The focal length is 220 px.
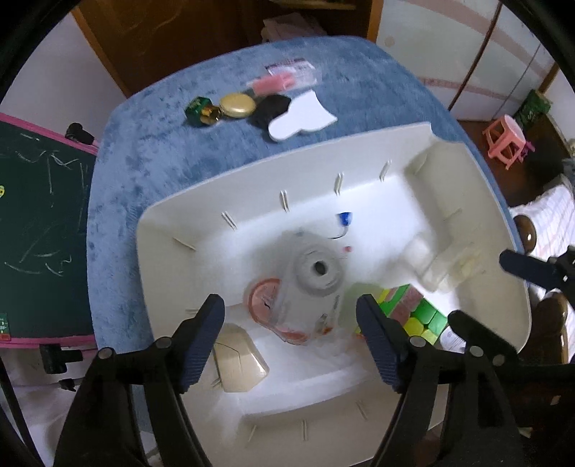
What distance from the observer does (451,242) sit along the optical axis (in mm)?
208

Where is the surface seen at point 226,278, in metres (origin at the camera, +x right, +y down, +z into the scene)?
(-0.063, 0.039, 0.215)

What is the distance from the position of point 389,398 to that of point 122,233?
372 millimetres

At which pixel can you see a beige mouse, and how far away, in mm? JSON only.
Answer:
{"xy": [239, 361], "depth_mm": 171}

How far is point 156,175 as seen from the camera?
10.14 inches

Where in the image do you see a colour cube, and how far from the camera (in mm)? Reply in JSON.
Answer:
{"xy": [413, 311], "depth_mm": 146}

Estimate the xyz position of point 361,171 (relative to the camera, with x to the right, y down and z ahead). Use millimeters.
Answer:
(74, -70, 207)

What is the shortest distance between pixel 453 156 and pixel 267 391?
0.303 meters

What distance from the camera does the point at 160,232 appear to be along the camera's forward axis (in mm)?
170

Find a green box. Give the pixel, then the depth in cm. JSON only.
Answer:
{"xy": [198, 111], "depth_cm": 25.0}

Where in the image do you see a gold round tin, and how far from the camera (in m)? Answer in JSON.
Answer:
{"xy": [237, 104], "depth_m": 0.262}

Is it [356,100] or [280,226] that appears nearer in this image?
[280,226]

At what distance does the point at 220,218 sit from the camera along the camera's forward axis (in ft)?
0.672

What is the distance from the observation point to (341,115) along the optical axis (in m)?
0.265

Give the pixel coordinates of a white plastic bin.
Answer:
[478, 172]

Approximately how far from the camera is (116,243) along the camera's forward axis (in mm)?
235

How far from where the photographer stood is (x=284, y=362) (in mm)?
190

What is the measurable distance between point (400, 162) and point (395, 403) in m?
0.249

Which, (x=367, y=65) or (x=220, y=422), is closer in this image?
(x=220, y=422)

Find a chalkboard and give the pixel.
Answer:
[40, 230]

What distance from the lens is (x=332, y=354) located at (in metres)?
0.190

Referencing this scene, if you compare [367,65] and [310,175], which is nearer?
[310,175]

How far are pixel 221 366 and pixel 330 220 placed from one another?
17.8cm
